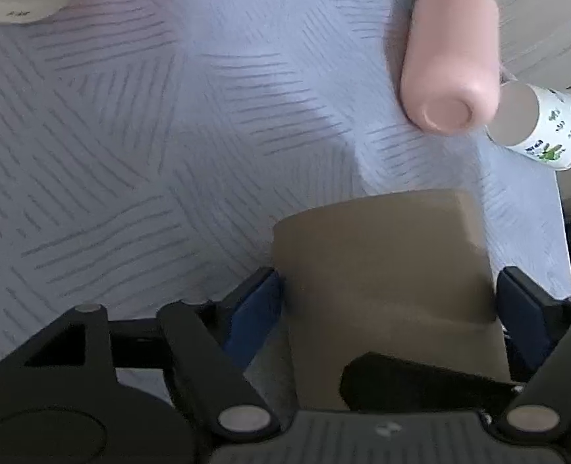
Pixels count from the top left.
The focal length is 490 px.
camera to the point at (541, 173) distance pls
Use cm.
38.5
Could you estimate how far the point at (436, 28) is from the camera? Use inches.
10.2
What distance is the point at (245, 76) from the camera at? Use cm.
20.5
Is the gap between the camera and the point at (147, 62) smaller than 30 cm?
Yes.
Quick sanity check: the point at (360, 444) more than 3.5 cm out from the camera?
Yes.
